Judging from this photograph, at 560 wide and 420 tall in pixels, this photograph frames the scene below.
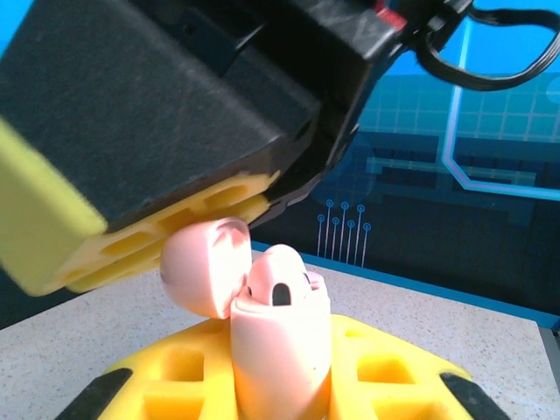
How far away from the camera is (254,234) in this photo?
3.016ft

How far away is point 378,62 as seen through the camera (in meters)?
0.06

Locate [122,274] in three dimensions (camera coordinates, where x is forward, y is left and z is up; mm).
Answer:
(95, 44, -18)

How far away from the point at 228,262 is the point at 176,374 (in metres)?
0.03

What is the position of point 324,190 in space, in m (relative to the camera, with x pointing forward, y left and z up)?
(0.787, -0.102, 0.044)

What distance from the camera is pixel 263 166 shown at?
2.73 inches

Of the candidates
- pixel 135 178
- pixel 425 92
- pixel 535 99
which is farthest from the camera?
pixel 425 92

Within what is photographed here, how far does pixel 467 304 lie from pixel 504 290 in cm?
8.8

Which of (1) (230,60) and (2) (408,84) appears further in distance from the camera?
(2) (408,84)

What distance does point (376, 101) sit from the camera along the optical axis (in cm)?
68.7

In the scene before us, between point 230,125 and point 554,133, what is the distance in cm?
68.6

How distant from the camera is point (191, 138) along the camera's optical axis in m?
0.06

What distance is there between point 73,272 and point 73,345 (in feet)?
1.63

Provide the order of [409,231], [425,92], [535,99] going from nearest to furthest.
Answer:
[535,99] < [425,92] < [409,231]

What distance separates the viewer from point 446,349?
49.0cm

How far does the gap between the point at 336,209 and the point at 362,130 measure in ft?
0.60

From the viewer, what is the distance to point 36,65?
64mm

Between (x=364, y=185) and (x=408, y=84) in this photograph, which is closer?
(x=408, y=84)

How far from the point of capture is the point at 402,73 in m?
0.65

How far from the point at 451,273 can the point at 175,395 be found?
0.73 m

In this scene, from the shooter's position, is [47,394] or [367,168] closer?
[47,394]

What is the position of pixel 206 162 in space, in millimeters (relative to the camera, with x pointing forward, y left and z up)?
(61, 13, 8)

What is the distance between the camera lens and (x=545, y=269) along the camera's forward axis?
60.1 centimetres
